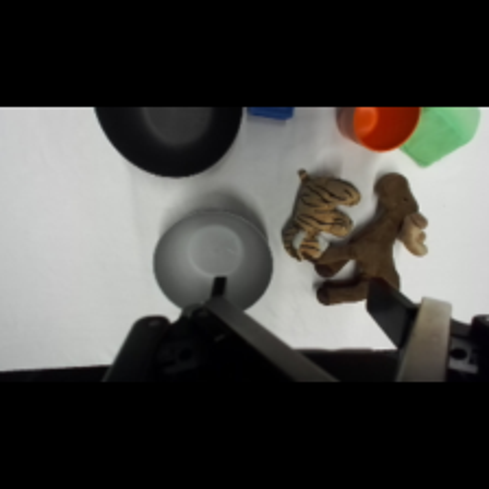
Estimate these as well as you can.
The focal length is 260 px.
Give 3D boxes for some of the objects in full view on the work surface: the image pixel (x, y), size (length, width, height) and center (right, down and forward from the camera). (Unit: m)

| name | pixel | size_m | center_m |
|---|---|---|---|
| tiger plush toy | [317, 217] | [0.123, 0.080, 0.076] | [0.110, -0.037, 0.393] |
| brown moose plush toy | [400, 217] | [0.223, 0.118, 0.065] | [0.202, 0.013, 0.420] |
| gray bowl | [204, 247] | [0.176, 0.151, 0.047] | [-0.048, 0.025, 0.427] |

